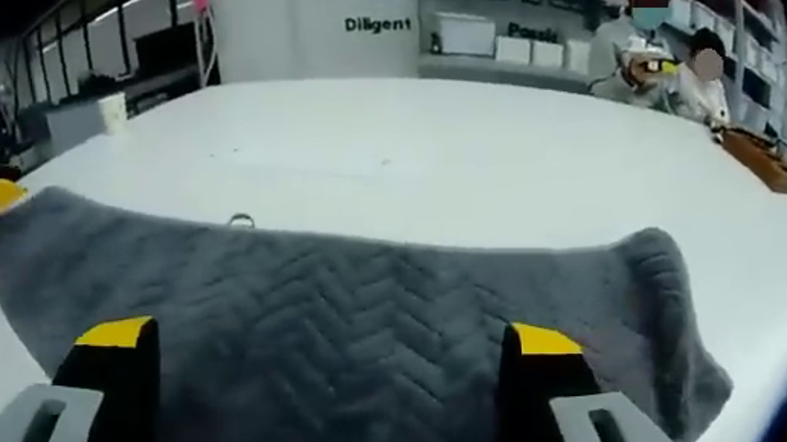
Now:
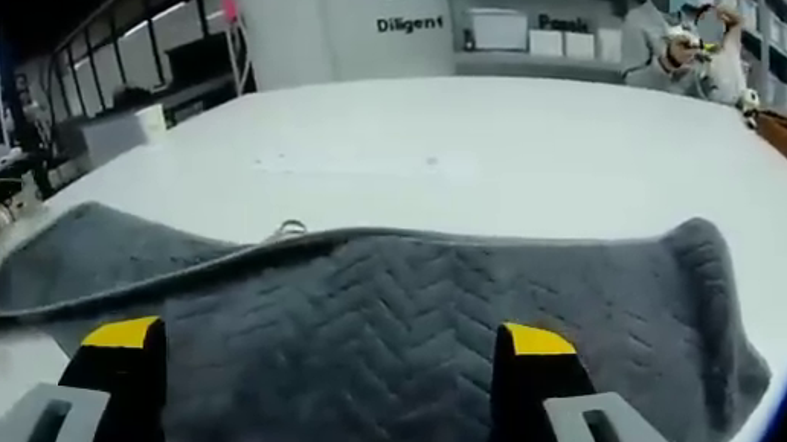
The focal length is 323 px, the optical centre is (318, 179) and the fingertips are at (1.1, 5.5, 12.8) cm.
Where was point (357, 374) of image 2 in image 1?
[297, 367]
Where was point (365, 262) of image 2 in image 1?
[308, 258]
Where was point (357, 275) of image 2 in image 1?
[300, 270]
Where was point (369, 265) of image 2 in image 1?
[312, 262]
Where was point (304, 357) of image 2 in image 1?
[246, 349]
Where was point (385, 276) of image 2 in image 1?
[327, 273]
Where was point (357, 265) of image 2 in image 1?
[301, 261]
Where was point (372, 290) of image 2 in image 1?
[314, 286]
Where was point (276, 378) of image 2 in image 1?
[218, 369]
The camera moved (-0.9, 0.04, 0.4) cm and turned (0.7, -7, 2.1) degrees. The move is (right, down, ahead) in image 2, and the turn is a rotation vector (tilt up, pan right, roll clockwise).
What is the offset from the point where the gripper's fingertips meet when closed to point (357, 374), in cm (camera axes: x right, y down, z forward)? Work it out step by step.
Match in image 1: (297, 367)
Lens distortion: too large to triangulate
Estimated depth: about 13.3 cm
Right of the camera: about 1.8 cm
Down from the camera: about 9.3 cm
Offset = (right, down, depth) - fingertips = (1.8, 9.3, 13.3) - (1.1, 5.5, 12.8) = (0.7, 3.8, 0.5) cm
Is that point where the fingertips would close? no
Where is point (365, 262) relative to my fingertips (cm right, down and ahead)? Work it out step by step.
Match in image 1: (308, 258)
Lens distortion: too large to triangulate
Estimated depth: about 19.9 cm
Right of the camera: about 2.9 cm
Down from the camera: about 5.3 cm
Offset = (right, down, depth) - fingertips = (2.9, 5.3, 19.9) - (1.1, 5.5, 12.8) = (1.8, -0.2, 7.1) cm
Is that point where the fingertips would close? no
